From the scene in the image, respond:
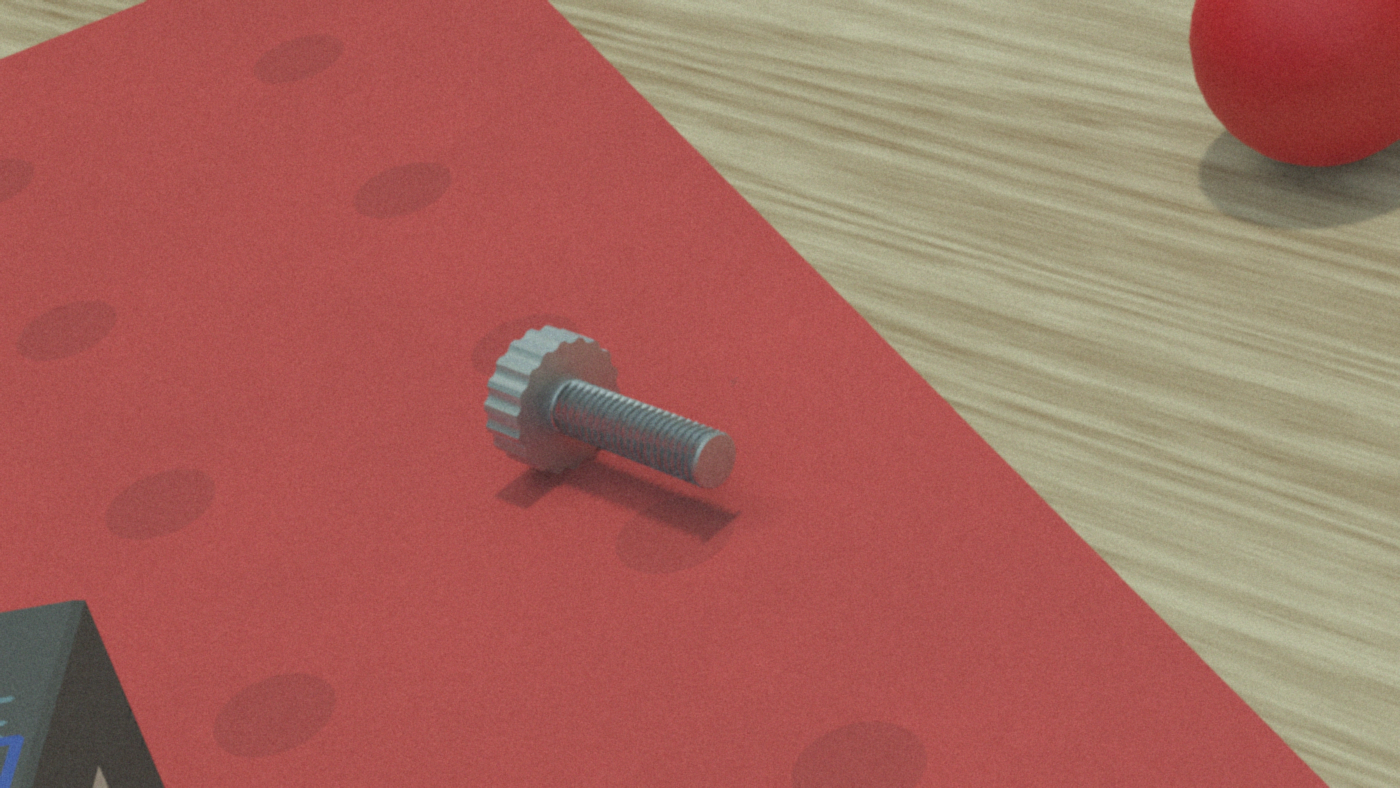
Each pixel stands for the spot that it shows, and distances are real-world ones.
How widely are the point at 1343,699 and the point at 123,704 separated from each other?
0.463 ft

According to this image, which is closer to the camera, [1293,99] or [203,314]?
[1293,99]

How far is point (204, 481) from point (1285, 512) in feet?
0.512

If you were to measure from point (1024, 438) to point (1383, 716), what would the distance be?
0.249ft

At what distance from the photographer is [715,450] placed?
436mm

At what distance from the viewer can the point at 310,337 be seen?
50.4 centimetres

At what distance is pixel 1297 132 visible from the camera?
463 millimetres

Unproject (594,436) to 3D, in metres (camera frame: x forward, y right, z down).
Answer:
(0.447, -0.014, 0.006)

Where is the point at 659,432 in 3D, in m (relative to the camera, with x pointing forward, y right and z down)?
(0.439, -0.005, 0.005)

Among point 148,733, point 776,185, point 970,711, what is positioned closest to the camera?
point 970,711

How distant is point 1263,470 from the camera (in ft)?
1.397

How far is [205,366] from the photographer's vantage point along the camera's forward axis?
50.4cm

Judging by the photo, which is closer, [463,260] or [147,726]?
[147,726]

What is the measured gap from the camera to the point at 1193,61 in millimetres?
473

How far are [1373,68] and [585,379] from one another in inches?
4.55

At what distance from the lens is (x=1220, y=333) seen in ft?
1.484

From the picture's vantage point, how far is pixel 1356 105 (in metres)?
0.459
